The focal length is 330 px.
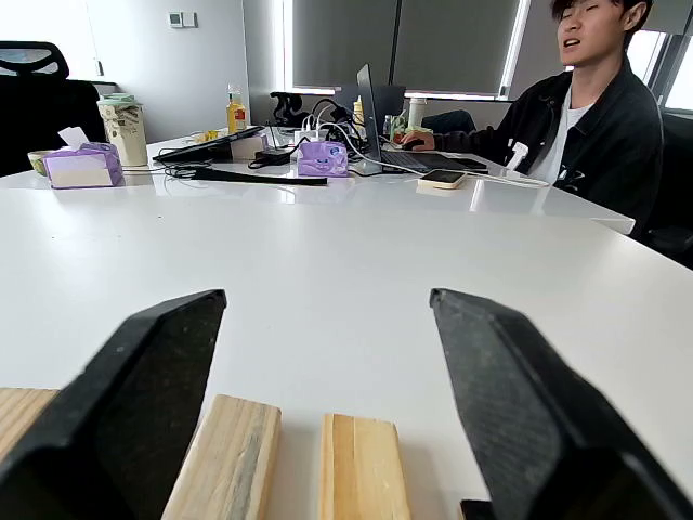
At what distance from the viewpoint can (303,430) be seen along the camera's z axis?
162 mm

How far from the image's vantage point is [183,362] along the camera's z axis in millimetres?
76

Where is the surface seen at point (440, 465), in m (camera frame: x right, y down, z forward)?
(0.045, 0.085, 0.151)

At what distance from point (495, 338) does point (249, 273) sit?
0.268 m

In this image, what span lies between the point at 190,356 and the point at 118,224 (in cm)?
41.7

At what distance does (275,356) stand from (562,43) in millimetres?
1058

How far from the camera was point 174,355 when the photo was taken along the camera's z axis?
7.2 centimetres

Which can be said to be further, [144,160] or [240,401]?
[144,160]

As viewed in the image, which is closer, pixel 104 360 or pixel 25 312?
pixel 104 360

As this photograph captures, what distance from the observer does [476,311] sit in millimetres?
74

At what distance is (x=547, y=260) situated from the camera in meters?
0.363

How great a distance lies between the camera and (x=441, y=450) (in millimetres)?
157

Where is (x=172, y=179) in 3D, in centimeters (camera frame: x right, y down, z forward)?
(-32.2, -19.0, 63.3)

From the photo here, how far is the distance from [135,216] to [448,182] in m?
0.579

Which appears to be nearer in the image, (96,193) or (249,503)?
(249,503)

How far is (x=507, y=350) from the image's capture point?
63mm

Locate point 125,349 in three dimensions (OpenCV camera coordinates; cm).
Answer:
(-4.1, 1.3, 6.2)

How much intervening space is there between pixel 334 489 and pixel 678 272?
0.435 metres

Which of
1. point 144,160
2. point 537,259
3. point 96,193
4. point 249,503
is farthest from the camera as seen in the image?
point 144,160

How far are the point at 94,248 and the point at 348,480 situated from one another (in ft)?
1.165

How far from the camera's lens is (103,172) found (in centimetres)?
55.0

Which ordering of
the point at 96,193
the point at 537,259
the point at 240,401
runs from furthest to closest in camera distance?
the point at 96,193
the point at 537,259
the point at 240,401

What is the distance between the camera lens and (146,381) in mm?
63
